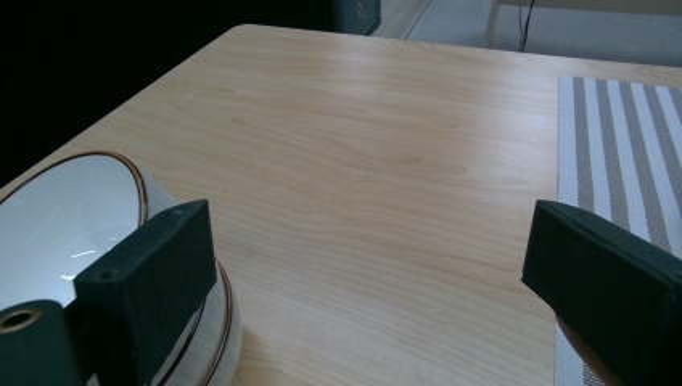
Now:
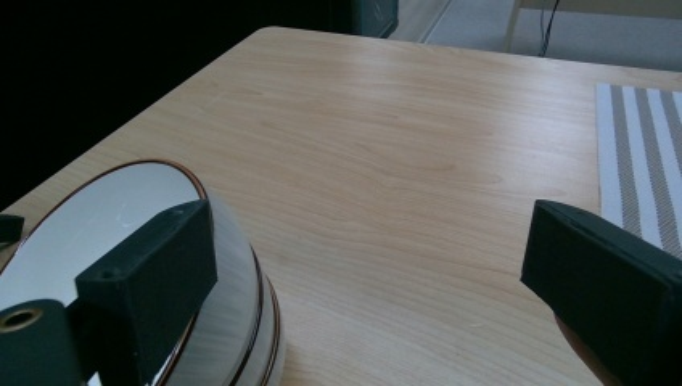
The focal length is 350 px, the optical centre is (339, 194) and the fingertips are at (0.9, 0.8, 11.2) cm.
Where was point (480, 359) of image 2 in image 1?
[436, 343]
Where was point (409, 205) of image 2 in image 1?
[374, 196]
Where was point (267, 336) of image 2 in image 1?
[216, 324]
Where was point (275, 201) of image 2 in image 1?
[244, 196]
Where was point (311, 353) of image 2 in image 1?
[272, 342]
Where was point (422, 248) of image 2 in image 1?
[385, 238]
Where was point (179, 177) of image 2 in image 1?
[121, 169]
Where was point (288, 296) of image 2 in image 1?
[253, 288]
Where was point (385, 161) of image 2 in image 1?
[353, 155]
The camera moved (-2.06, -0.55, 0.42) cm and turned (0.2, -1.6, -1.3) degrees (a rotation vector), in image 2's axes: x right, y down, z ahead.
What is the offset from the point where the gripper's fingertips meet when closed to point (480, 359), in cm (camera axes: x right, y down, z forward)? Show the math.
Match in image 1: (436, 343)
Lens distortion: small
Corrected for the turn = (436, 343) rotated by (-0.2, 1.6, 1.3) degrees = (443, 348)
Parallax in x = 443 − 480 = -37 px
Pixels from centre = 443 − 339 = 104 px
Depth = (focal length × move right − pixels from centre × move ahead) / parallax = (350 × (-2.06) − 104 × 0.42) / (-37) = (-721 − 43.68) / (-37) = -764.68 / (-37) = 20.7 cm
Right of the camera ≈ 8.4 cm
Down from the camera ≈ 9.9 cm
From the fingertips = (right, down, depth) − fingertips = (8.4, 9.9, 20.7) − (0.9, 0.8, 11.2) = (7.5, 9.1, 9.5) cm
Is that point where the fingertips would close? no
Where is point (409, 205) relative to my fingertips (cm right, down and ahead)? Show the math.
Match in image 1: (374, 196)
Lens distortion: small
Corrected for the turn = (374, 196) rotated by (-0.2, 1.6, 1.3) degrees = (384, 198)
Parallax in x = 384 − 409 = -25 px
Pixels from centre = 384 − 339 = 45 px
Depth = (focal length × move right − pixels from centre × move ahead) / parallax = (350 × (-2.06) − 45 × 0.42) / (-25) = (-721 − 18.9) / (-25) = -739.9 / (-25) = 29.6 cm
Right of the camera = (x − centre x) × depth / focal length = (409 − 339) × 29.6 / 350 = 5.9 cm
Down from the camera = (y − centre y) × depth / focal length = (205 − 194) × 29.6 / 350 = 0.9 cm
From the fingertips = (right, down, depth) − fingertips = (5.9, 0.9, 29.6) − (0.9, 0.8, 11.2) = (5.0, 0.1, 18.4) cm
Is that point where the fingertips would close? no
